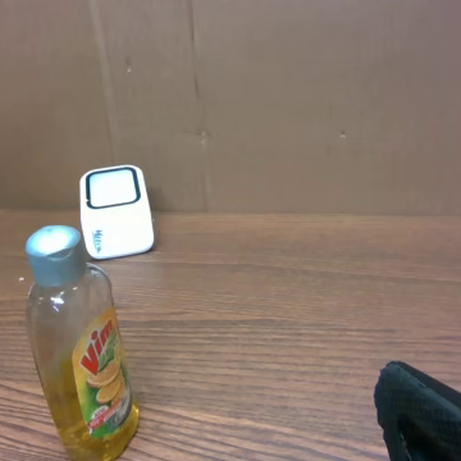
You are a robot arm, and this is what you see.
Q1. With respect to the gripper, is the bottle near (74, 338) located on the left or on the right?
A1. Looks like left.

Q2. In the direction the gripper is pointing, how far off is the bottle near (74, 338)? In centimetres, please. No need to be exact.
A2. Looks like 12 cm.

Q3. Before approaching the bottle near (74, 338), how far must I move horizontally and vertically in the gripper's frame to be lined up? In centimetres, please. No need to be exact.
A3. It's 6 cm left and 9 cm down in the gripper's frame.

